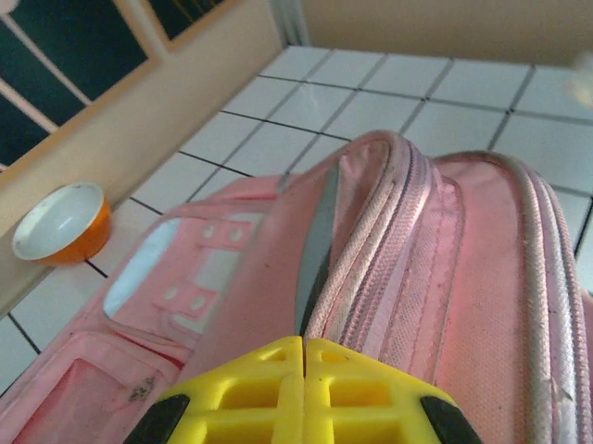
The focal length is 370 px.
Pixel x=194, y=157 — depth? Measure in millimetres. 532 millimetres
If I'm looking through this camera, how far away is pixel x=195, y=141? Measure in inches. 21.9 inches
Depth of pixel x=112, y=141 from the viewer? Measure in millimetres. 510 millimetres
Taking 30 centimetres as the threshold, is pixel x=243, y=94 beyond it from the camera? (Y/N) Y
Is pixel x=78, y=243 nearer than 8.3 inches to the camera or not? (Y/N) N
